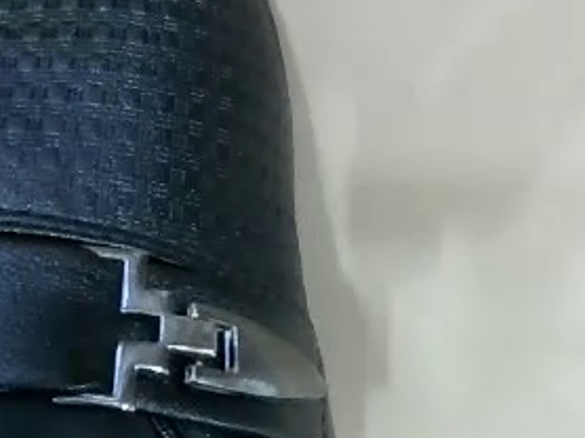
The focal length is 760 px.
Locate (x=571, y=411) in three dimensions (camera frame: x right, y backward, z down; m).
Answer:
(0.069, -0.177, 0.047)

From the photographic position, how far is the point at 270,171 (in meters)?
0.13

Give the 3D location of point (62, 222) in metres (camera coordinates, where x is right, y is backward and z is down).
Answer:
(-0.032, -0.103, 0.000)

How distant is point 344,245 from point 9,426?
101 millimetres

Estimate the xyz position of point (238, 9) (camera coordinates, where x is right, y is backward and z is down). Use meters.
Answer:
(-0.010, -0.132, -0.037)

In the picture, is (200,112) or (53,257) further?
(200,112)

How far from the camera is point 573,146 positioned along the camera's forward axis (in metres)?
0.16

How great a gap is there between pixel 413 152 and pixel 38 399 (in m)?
0.10

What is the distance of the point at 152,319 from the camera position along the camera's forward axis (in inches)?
3.83

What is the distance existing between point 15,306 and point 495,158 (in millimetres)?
111

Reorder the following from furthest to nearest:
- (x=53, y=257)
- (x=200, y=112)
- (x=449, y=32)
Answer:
(x=449, y=32) > (x=200, y=112) > (x=53, y=257)

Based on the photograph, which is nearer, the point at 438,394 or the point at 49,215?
the point at 49,215

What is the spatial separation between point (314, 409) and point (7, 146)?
0.200ft

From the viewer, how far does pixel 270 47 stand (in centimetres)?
13.8

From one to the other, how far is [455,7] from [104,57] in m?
0.08

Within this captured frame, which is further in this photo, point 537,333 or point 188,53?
point 537,333

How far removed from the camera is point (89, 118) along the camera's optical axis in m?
0.11

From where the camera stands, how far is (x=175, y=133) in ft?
0.38

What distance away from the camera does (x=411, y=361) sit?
179mm

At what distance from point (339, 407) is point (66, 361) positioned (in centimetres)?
10.4

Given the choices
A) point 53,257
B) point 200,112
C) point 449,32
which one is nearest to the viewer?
point 53,257

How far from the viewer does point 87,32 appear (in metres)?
0.12

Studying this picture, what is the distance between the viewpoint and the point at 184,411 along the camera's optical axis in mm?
94
